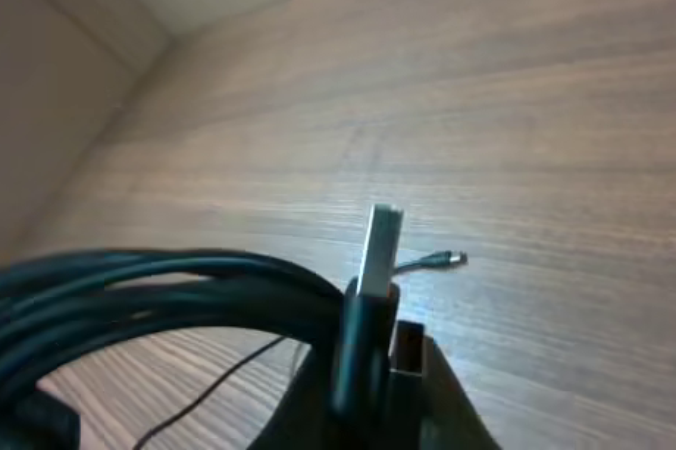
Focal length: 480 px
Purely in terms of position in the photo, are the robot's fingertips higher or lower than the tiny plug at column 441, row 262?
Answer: lower
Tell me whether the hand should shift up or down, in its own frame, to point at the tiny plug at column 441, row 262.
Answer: down
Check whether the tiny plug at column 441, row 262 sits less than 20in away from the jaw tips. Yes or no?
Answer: yes
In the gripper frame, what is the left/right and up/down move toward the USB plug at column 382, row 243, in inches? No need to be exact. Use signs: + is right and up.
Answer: [0, 1]
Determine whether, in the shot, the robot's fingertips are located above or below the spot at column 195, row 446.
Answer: above
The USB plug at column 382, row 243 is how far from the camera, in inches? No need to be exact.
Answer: 3
